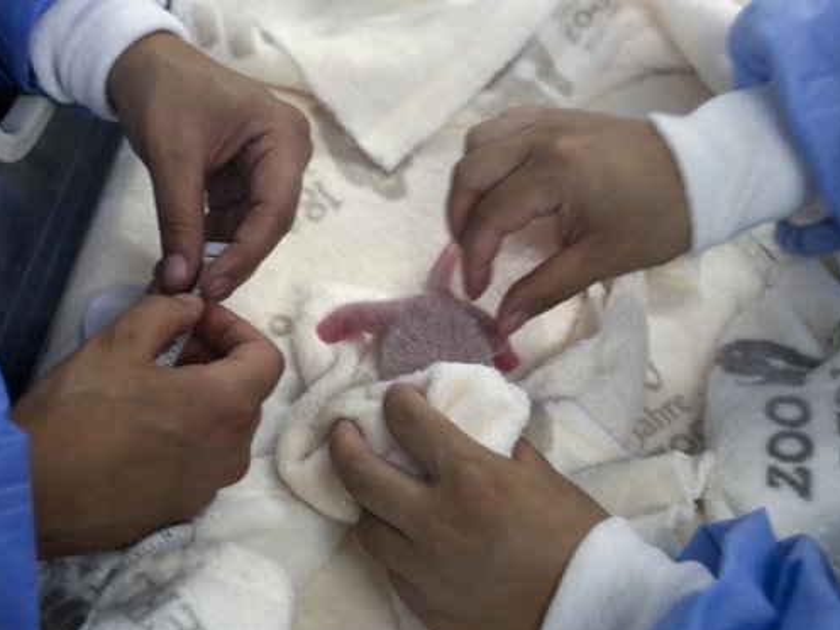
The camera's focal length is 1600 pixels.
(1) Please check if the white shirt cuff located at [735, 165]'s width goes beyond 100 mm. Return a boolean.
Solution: False
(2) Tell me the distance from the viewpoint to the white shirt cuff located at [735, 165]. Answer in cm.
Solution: 83.9 cm
